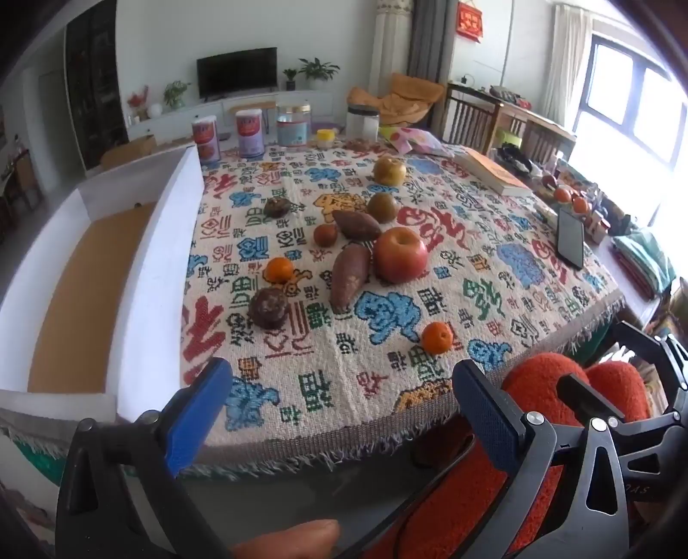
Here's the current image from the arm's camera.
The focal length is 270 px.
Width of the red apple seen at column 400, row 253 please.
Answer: 6.5 cm
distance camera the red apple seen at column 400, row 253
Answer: 29.2 cm
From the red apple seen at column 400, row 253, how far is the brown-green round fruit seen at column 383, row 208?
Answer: 12.4 cm
